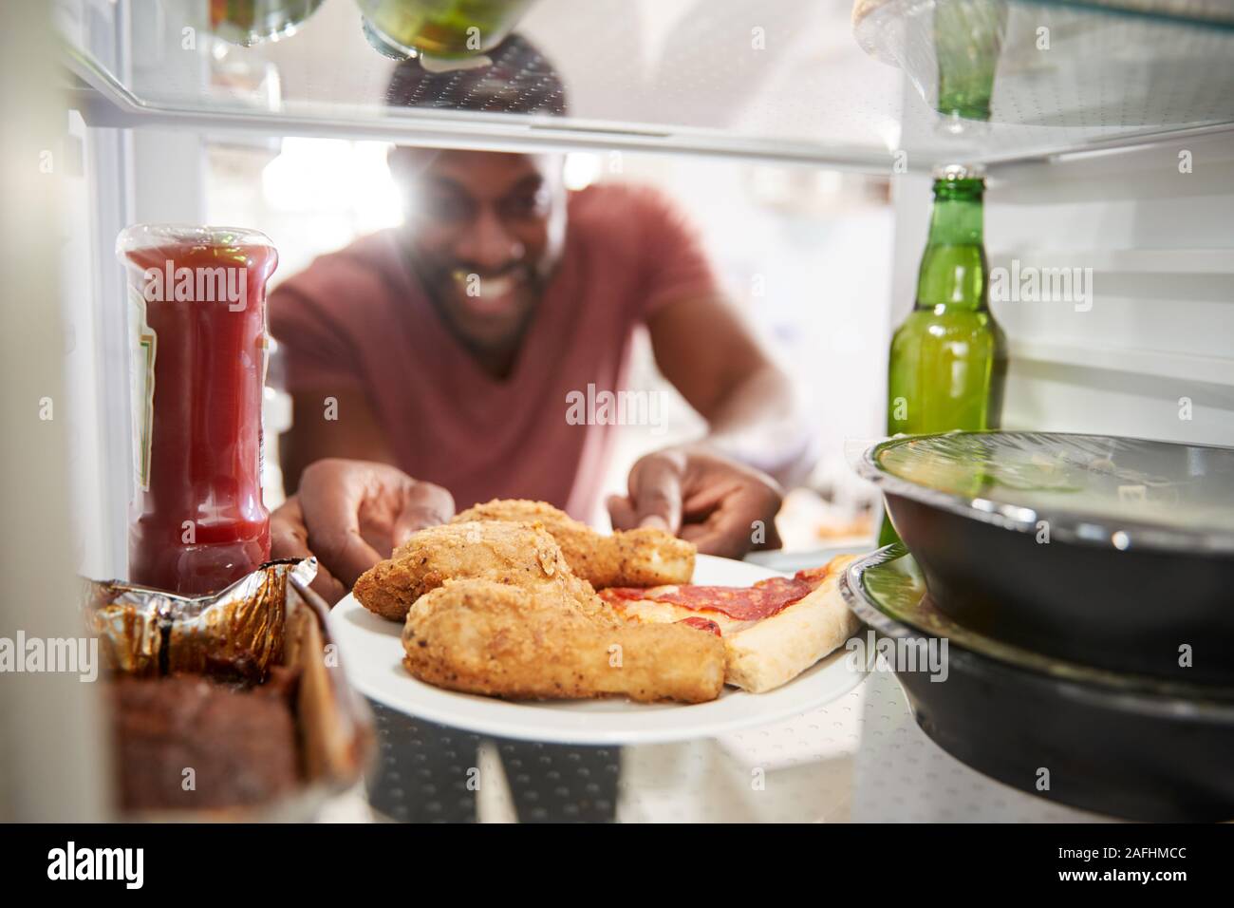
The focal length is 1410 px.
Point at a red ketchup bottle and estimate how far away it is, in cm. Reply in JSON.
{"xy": [197, 403], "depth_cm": 63.6}
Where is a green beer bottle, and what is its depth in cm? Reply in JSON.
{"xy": [949, 328], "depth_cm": 81.4}
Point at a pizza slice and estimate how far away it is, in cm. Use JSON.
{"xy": [753, 619], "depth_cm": 68.0}
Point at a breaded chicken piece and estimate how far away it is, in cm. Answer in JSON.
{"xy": [553, 649], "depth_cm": 58.9}
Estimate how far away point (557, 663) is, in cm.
58.8
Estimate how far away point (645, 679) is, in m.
0.593
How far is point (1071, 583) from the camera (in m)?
0.523
